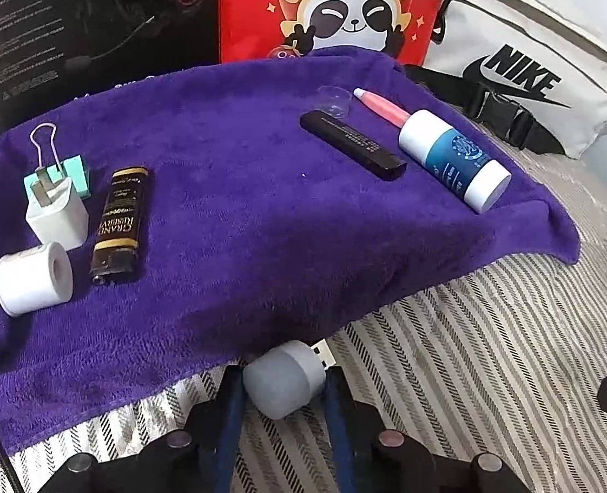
1. Looking at this photo, would you say the spot at column 221, row 208 is nearer to the camera than the spot at column 151, row 401? (Y/N)
N
2. Looking at this photo, would you say the spot at column 404, row 281 is nearer to the camera than the spot at column 461, row 72? (Y/N)
Y
3. Looking at this photo, would you say the spot at column 106, row 299 is nearer to the camera than the spot at column 285, row 373? (Y/N)
N
4. From this vantage point, how far off is the spot at column 266, row 263?
Roughly 15.2 cm.
